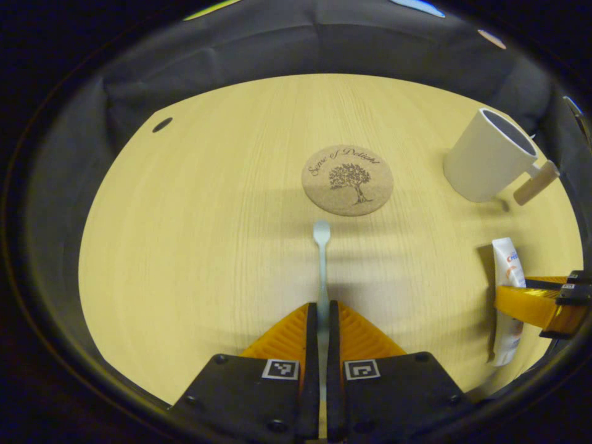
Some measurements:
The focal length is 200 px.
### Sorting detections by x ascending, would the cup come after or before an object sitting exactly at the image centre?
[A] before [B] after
B

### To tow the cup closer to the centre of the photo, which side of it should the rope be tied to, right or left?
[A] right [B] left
B

